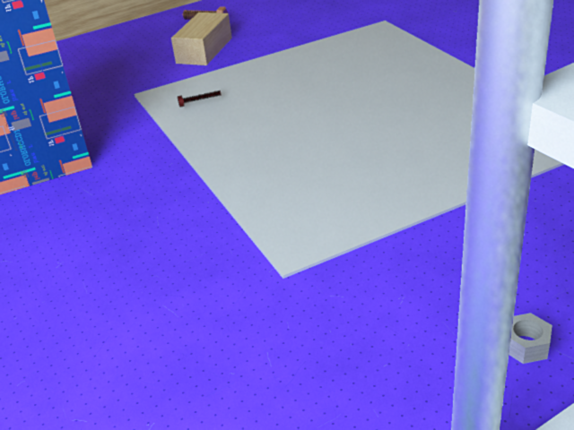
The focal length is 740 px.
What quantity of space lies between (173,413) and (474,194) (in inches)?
9.68

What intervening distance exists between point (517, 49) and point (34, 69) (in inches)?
18.25

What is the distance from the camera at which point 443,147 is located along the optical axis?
0.626 meters

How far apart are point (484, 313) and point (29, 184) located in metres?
0.469

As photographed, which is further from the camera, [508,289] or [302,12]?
[302,12]

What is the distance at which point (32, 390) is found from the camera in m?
0.449

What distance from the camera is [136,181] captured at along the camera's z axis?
63.1 centimetres

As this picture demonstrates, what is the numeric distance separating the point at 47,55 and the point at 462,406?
17.03 inches

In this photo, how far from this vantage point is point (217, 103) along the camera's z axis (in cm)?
72.9

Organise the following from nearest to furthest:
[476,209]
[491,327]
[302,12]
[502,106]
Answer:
[502,106] → [476,209] → [491,327] → [302,12]

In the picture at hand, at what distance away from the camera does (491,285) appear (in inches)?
10.72

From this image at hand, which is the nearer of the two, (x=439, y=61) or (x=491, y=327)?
(x=491, y=327)

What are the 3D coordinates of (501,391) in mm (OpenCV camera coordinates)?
(91, 75, 312)

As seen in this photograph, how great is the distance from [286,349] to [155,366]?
8.1 cm

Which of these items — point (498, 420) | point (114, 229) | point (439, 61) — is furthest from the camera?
point (439, 61)

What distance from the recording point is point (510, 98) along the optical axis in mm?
227

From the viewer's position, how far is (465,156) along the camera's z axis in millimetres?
612

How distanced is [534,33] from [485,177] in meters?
0.052

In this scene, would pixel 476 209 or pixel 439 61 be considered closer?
pixel 476 209

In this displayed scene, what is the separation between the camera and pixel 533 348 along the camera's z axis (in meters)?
0.425

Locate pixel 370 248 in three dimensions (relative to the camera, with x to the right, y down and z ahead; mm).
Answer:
(60, 24, 530)

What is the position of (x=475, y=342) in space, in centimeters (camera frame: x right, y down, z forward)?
(7.5, 5.0, 29.2)

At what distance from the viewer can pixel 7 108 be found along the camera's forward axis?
1.956 feet
